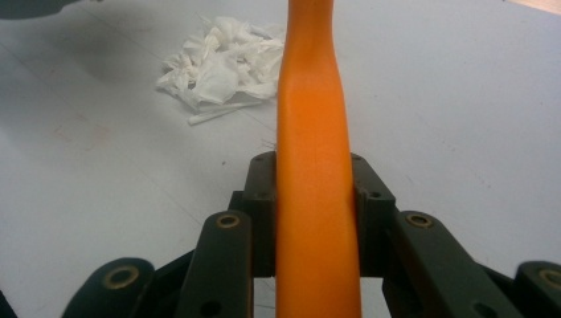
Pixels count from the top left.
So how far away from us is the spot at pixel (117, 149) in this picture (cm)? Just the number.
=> 23.0
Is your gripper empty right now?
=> No, it's holding something.
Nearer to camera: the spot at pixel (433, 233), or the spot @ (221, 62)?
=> spot at pixel (433, 233)
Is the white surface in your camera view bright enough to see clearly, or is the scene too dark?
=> The scene is bright enough to see the white surface clearly.
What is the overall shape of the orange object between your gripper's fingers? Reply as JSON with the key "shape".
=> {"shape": "long and narrow, tapering toward the top"}
